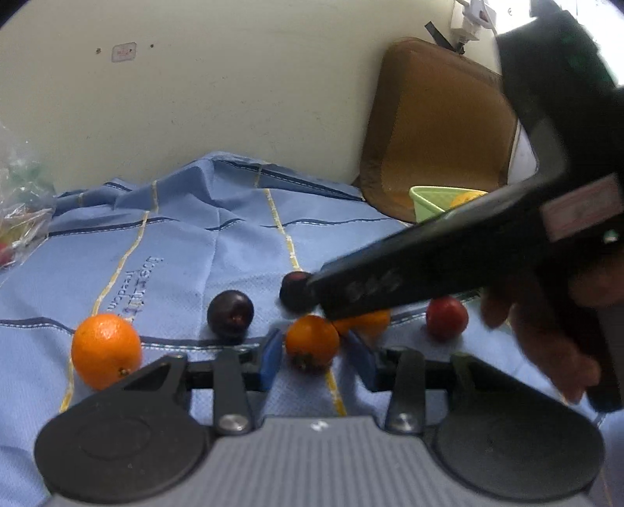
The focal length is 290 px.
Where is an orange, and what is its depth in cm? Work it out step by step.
Position in the image: (312, 342)
Edges: (297, 319), (328, 365)
Span in the image = √((328 − 297)² + (365 − 319)²) = 55 px
Actual span ≈ 3.0 cm
Distance = focal length × actual span ÷ span in the image = 290 × 3.0 ÷ 55 = 15.8 cm
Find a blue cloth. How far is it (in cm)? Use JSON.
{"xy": [211, 234], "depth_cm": 27.2}
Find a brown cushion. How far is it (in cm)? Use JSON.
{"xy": [443, 122], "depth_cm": 41.0}
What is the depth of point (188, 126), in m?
0.323
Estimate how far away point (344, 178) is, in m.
0.446
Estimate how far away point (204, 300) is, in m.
0.193
